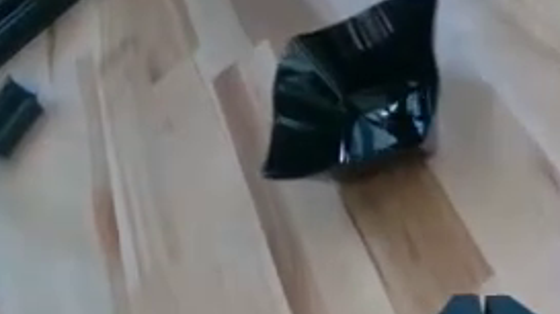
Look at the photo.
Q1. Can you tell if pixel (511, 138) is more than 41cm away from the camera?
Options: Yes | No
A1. No

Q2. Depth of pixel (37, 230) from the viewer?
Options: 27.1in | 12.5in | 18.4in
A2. 18.4in

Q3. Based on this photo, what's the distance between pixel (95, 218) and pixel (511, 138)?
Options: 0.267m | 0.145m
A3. 0.267m

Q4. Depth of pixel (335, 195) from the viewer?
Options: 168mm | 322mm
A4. 322mm

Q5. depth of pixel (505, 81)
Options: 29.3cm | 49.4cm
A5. 29.3cm

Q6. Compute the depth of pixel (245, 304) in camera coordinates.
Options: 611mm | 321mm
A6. 321mm

